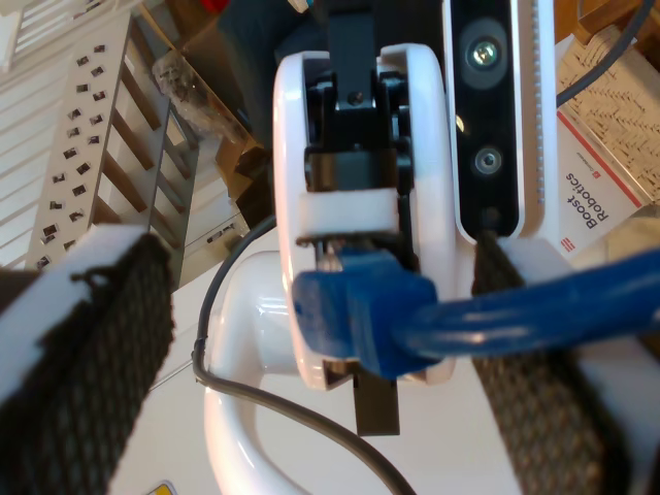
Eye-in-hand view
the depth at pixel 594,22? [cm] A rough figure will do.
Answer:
approximately 127 cm
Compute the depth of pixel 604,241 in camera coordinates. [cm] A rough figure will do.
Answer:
approximately 147 cm
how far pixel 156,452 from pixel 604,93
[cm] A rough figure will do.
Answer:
approximately 133 cm
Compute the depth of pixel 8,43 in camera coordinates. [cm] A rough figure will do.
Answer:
approximately 357 cm
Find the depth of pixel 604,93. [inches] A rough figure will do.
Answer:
approximately 52 in
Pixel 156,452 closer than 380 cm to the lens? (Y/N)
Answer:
Y
